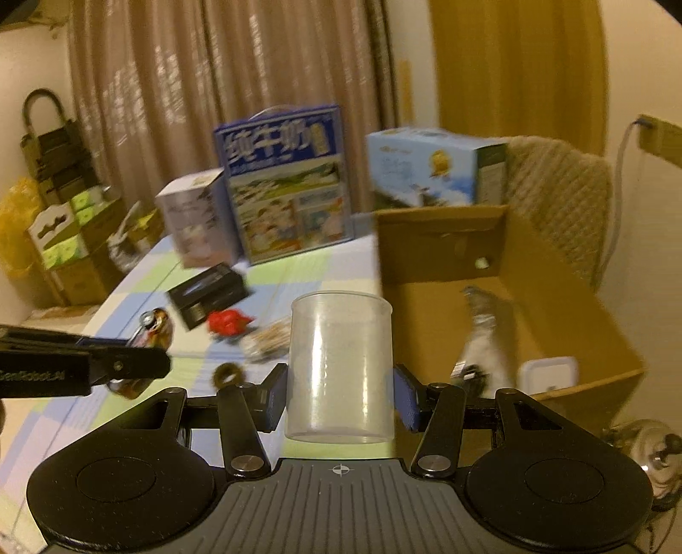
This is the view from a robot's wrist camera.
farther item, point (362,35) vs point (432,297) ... Point (362,35)
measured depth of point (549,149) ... 593 mm
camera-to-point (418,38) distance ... 621 mm
